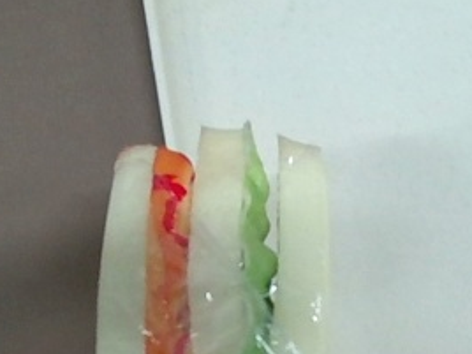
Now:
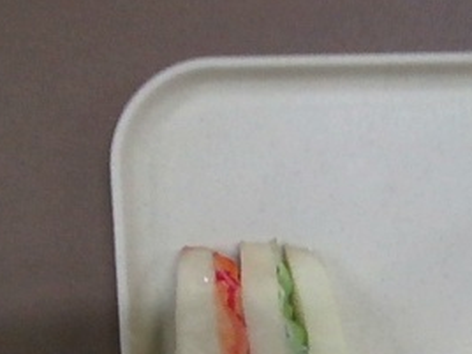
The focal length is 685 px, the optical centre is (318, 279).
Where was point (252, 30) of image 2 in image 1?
out of view
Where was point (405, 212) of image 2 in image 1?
[434, 1]
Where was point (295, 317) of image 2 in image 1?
moved
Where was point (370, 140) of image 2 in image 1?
out of view
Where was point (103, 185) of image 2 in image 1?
out of view
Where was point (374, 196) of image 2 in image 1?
out of view
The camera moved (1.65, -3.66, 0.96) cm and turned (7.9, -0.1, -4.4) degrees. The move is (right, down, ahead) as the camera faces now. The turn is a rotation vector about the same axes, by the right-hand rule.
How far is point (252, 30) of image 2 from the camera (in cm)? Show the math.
Same point in image 1: out of view, so can't triangulate
Estimated depth ≈ 23.6 cm
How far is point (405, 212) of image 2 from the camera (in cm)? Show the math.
Same point in image 1: (434, 1)
Lens distortion: small
With the camera's turn undone = (434, 1) rotated by (-7.9, 0.1, 4.4) degrees = (447, 115)
Disparity in y = 115 - 212 = -97 px
Pixels from centre = 115 - 279 = -164 px
Depth = (focal length · move down - pixels from centre · move ahead) / disparity = (685 · (-3.66) - (-164) · 0.96) / (-97) = (-2507.1 - (-157.44)) / (-97) = -2349.66 / (-97) = 24.2 cm
